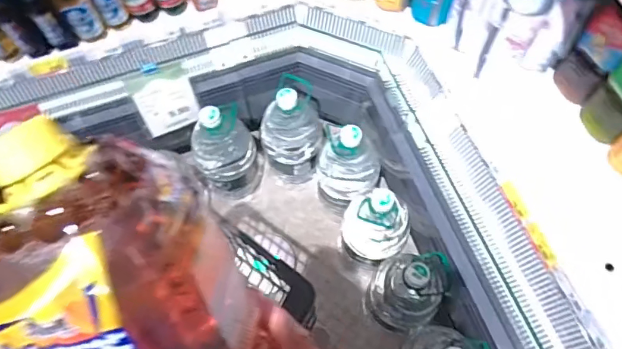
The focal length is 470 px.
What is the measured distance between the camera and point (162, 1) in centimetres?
112.1

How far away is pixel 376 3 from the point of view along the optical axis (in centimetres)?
116.1

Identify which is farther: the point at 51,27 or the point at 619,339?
the point at 51,27

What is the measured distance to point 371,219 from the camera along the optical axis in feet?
3.418

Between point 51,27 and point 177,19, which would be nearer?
point 51,27

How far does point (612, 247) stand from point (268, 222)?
0.841m

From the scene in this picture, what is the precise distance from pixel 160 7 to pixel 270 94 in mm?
344

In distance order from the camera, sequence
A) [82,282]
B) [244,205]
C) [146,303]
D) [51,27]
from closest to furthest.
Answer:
[82,282] → [146,303] → [51,27] → [244,205]

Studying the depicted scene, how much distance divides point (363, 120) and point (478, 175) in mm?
407

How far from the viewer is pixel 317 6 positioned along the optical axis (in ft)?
3.913

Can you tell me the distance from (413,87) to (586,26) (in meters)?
0.386

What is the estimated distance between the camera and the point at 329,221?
134.0cm

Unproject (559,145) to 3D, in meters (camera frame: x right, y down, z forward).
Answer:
(0.559, -0.065, 1.048)

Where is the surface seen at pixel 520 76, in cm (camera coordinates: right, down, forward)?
(47.9, -22.4, 106.7)

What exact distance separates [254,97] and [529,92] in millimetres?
677

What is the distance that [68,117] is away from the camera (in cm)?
104.7

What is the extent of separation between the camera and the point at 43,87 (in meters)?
1.112

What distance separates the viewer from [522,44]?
958 millimetres

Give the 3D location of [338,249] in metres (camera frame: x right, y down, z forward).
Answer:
(0.075, 0.210, 1.299)

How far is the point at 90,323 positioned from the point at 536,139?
3.527 feet

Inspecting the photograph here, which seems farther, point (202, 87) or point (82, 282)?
point (202, 87)

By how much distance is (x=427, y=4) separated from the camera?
42.15 inches

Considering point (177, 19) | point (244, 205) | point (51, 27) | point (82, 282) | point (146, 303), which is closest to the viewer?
point (82, 282)
